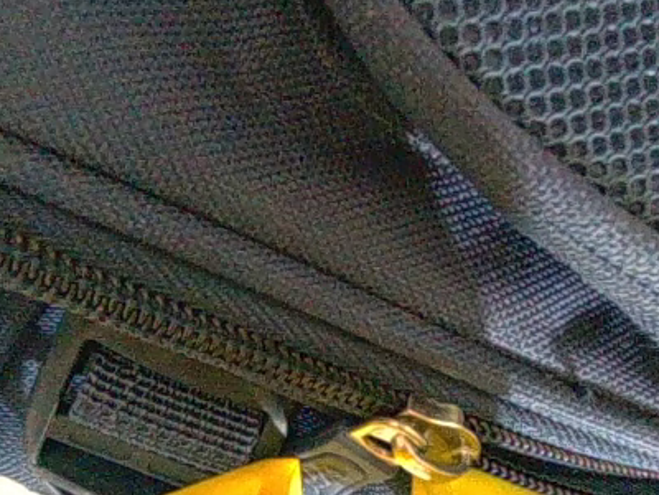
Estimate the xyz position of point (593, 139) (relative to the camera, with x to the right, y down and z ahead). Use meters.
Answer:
(0.027, -0.011, 0.066)

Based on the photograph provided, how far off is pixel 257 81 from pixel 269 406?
0.043m

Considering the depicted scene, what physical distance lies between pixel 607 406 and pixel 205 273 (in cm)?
5.6

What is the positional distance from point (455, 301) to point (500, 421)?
1.9 centimetres

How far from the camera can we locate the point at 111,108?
70 millimetres

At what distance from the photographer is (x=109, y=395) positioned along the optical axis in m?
0.085

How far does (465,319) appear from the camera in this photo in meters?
0.081

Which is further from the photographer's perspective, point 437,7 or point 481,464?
point 481,464

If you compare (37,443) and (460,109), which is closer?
(460,109)

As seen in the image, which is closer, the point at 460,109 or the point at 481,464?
the point at 460,109

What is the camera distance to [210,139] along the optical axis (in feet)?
0.237

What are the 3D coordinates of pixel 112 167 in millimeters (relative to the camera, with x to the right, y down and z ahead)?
(-23, -8, 69)

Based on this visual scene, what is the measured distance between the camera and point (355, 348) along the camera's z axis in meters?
0.081

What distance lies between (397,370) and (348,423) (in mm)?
10

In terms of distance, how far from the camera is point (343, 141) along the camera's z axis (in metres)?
0.079

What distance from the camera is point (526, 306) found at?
8.4cm

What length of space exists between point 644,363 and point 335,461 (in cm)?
4.4

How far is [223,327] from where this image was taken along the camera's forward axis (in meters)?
0.078

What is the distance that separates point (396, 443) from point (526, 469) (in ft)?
0.085

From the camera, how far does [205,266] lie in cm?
7.4

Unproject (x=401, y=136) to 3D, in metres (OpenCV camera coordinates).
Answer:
(0.009, -0.014, 0.081)
